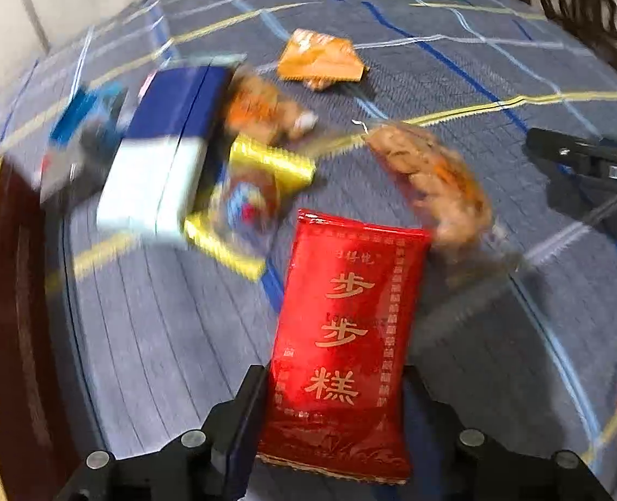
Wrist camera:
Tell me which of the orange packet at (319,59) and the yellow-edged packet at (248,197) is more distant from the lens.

the orange packet

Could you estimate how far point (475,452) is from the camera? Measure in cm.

6.1 centimeters

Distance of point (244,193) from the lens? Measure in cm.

13.8 centimeters

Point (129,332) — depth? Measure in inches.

5.2 inches

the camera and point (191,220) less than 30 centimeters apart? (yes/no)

yes

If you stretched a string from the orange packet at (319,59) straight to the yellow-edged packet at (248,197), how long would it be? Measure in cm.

11.1 centimeters

